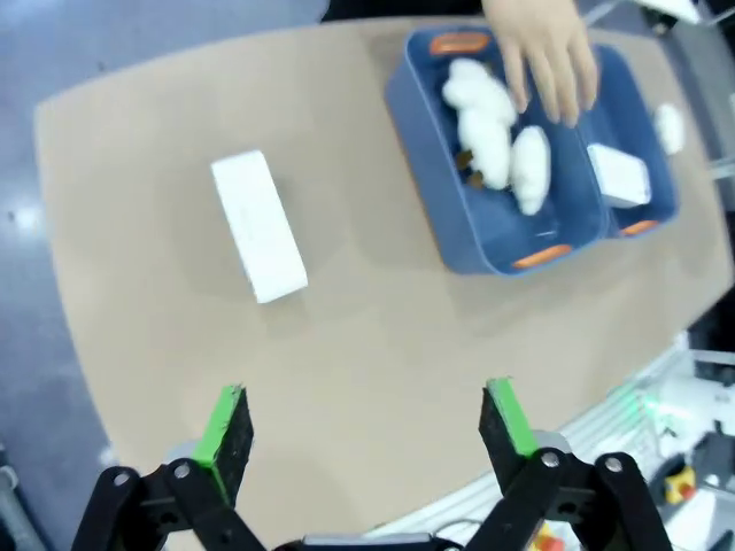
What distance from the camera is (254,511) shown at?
407 millimetres

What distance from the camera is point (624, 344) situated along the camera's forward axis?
1.883 feet

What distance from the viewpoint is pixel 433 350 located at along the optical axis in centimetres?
47.3

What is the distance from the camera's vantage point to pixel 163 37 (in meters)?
1.125

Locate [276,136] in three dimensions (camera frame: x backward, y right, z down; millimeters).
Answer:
(-427, -98, -158)

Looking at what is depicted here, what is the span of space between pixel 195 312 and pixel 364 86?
321 mm

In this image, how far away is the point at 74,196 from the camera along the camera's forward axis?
0.359 meters

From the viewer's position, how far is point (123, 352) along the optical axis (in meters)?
0.372

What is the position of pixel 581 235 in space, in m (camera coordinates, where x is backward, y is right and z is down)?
(-0.472, 0.268, -0.057)

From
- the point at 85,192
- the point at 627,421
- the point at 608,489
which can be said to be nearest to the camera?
the point at 608,489

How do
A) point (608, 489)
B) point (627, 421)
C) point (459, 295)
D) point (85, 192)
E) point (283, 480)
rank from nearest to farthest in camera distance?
point (608, 489) < point (85, 192) < point (283, 480) < point (459, 295) < point (627, 421)

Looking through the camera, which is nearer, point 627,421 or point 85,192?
point 85,192

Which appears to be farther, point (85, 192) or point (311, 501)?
point (311, 501)

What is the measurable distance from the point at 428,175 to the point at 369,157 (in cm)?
7.5

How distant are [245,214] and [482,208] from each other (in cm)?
29.0

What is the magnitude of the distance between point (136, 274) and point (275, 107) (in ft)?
0.768

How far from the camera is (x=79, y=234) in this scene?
14.20 inches

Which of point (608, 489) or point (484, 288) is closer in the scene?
point (608, 489)

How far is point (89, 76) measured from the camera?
41.01 inches

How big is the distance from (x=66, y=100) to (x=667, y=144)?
0.948 meters

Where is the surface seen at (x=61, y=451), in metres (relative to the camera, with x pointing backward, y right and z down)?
(-0.969, -0.948, 0.528)

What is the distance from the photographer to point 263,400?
0.415 meters
